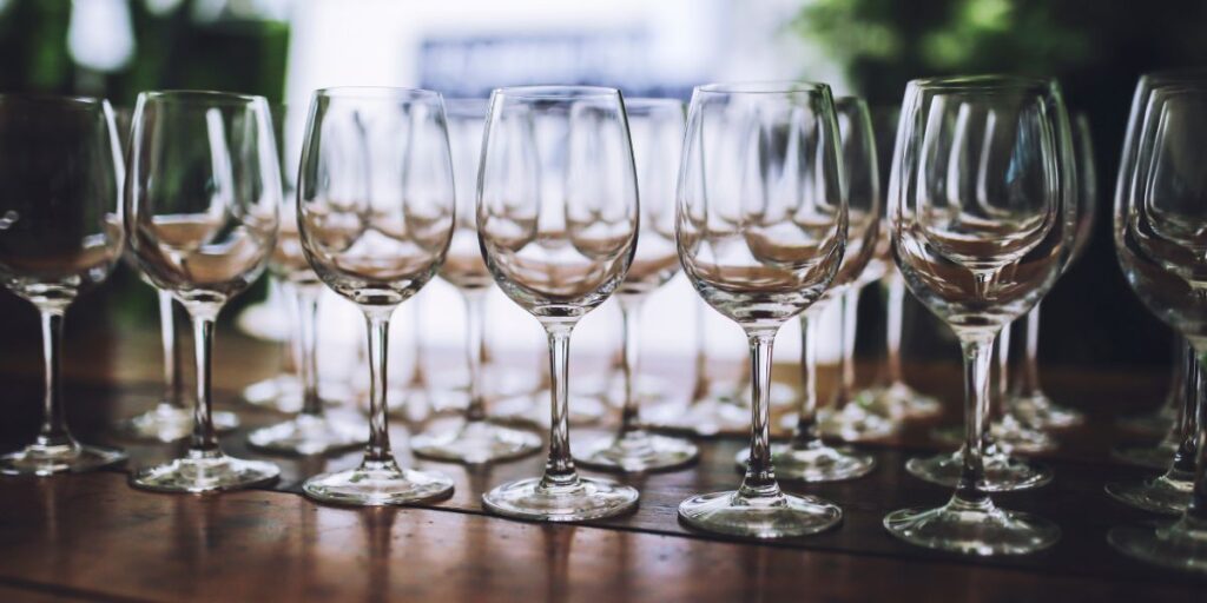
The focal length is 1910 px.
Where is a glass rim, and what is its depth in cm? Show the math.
Pixel: (984, 83)
Edge pixels: (909, 84), (1056, 83)
Span in the image = sqrt((1056 - 909)^2 + (84 - 83)^2) = 147 px
True span: about 6.4 cm
Distance from the camera = focal length * true span / span in the image = 1910 * 6.4 / 147 = 83.2 cm
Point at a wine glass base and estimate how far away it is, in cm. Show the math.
Pixel: (973, 530)
Edge pixels: (884, 522), (1059, 535)
Span in the image = sqrt((1059 - 884)^2 + (535 - 522)^2) = 175 px
True span: about 7.3 cm
Distance from the camera = focal length * true span / span in the image = 1910 * 7.3 / 175 = 79.7 cm
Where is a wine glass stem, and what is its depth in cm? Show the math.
Pixel: (975, 416)
Edge pixels: (970, 503), (978, 335)
Span in the image = sqrt((978 - 970)^2 + (503 - 335)^2) = 168 px
True span: about 7.3 cm
Distance from the camera = focal length * true span / span in the image = 1910 * 7.3 / 168 = 83.0 cm
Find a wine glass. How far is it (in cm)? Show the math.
Pixel: (982, 257)
Edge pixels: (970, 554), (985, 77)
Span in the image = sqrt((985 - 970)^2 + (554 - 77)^2) = 477 px
True span: about 20.4 cm
Distance from the camera = focal length * true span / span in the image = 1910 * 20.4 / 477 = 81.7 cm
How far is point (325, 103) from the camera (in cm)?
89.6
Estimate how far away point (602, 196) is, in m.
0.85
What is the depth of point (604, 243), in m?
0.84
